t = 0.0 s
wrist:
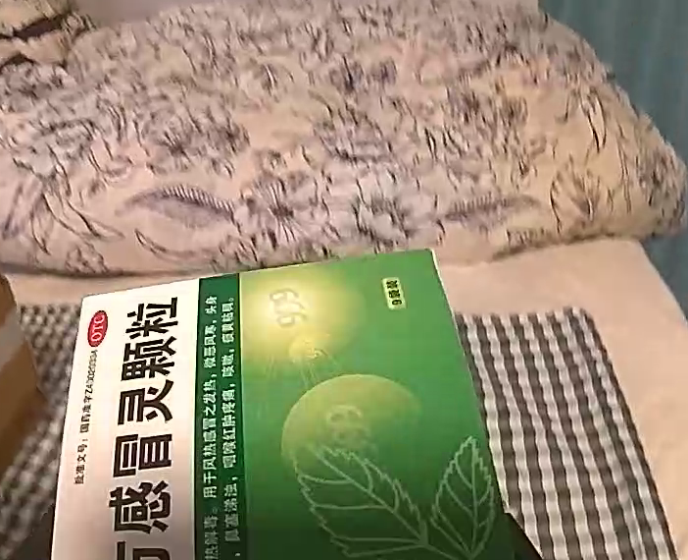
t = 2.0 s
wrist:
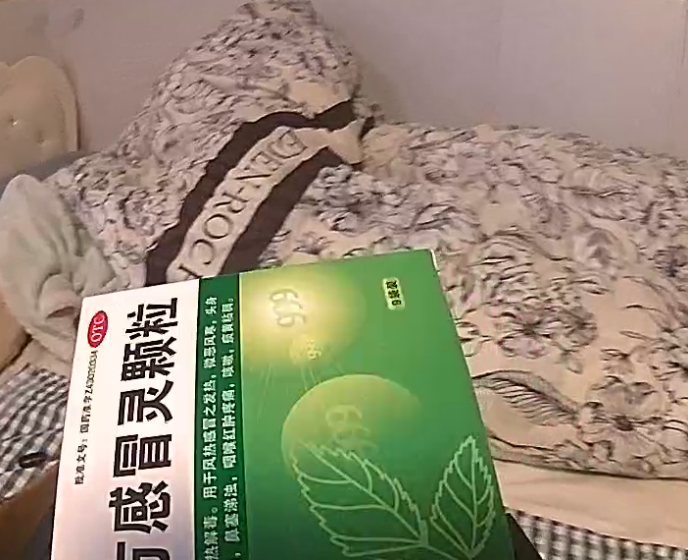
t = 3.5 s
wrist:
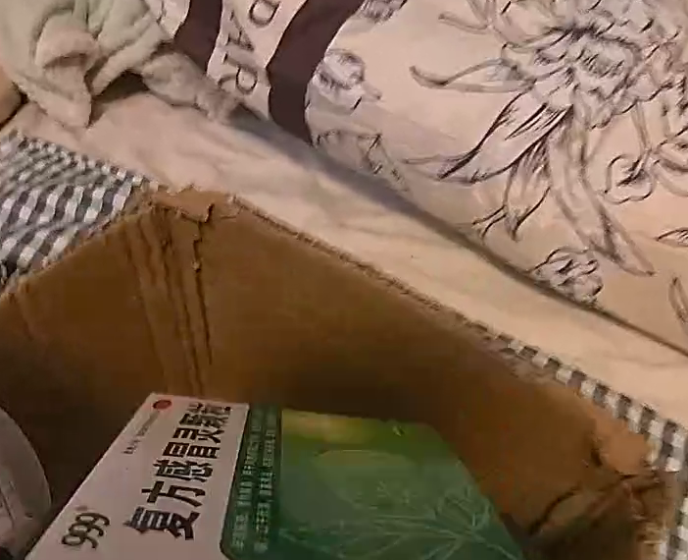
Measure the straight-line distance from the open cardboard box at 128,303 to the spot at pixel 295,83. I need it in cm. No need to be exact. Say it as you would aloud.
Twenty-three centimetres
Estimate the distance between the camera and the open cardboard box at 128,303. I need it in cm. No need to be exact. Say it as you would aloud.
Twenty-five centimetres
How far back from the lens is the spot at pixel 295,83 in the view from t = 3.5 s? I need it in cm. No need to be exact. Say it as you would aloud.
Forty-two centimetres
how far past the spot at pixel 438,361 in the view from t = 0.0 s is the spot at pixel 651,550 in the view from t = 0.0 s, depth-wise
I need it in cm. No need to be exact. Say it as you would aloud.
Twenty-four centimetres
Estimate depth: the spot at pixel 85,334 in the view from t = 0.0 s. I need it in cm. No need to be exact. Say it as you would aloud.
Eleven centimetres
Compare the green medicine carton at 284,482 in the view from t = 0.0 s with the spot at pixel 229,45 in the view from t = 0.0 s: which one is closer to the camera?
The green medicine carton at 284,482 in the view from t = 0.0 s
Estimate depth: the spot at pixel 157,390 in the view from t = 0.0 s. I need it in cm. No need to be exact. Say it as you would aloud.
Ten centimetres
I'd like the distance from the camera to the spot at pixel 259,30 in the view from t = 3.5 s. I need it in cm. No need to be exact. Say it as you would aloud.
Forty-two centimetres
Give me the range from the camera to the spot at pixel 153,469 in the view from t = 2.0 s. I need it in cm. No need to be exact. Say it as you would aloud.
Nine centimetres
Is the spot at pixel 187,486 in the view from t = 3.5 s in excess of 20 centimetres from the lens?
No
